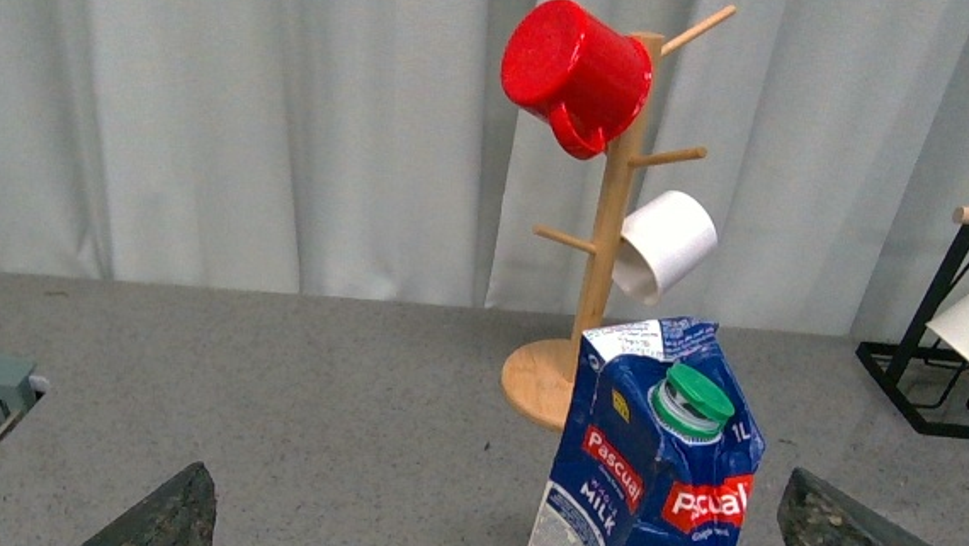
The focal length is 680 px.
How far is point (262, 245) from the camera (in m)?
0.692
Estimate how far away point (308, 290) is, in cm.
72.7
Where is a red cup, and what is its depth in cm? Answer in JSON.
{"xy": [575, 73], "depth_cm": 39.5}
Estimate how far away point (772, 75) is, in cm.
58.7
